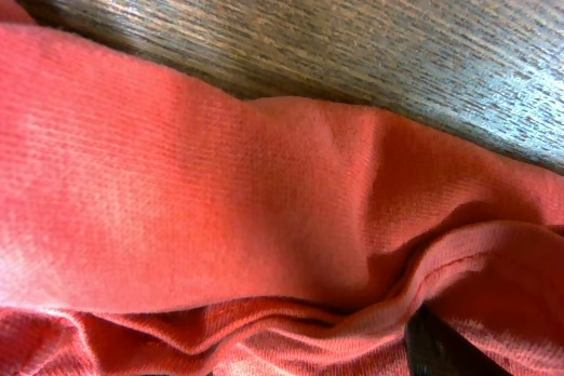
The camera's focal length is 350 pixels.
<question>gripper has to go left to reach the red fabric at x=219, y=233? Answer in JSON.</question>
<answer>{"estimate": true}</answer>
